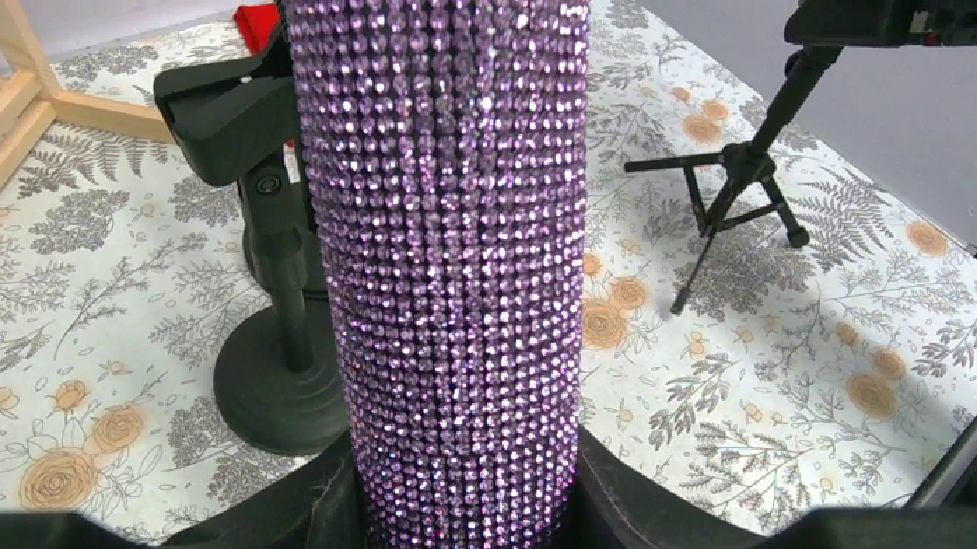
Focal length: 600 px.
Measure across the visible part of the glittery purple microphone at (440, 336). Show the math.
Actual size ≈ 3.6 cm
Endpoints: (336, 336), (580, 336)
Size in the image = 580 - 336 = 244 px
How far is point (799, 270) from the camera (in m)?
0.52
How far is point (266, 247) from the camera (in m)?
0.27
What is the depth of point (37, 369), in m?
0.37
